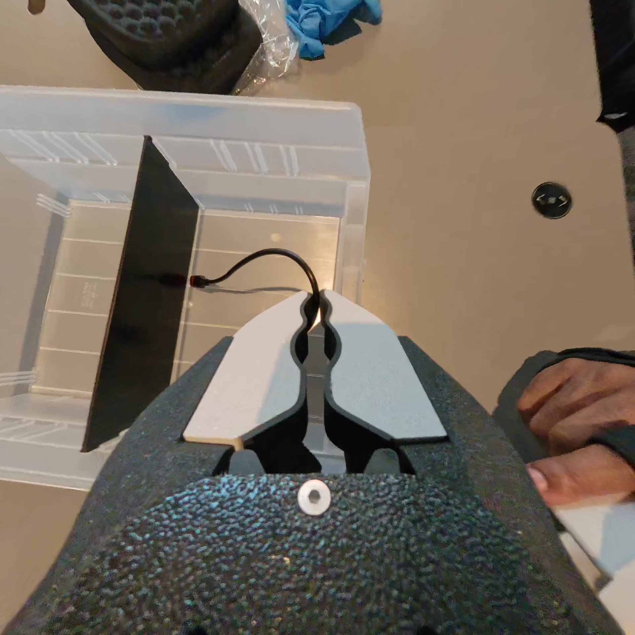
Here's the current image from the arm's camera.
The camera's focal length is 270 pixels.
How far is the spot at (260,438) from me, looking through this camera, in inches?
That's 2.5 in.
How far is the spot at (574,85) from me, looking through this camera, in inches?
That's 10.1 in.
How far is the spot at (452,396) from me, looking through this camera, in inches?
That's 2.9 in.
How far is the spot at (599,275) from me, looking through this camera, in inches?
That's 9.1 in.
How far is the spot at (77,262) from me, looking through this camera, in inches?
That's 9.9 in.
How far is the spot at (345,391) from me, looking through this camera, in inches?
That's 2.9 in.
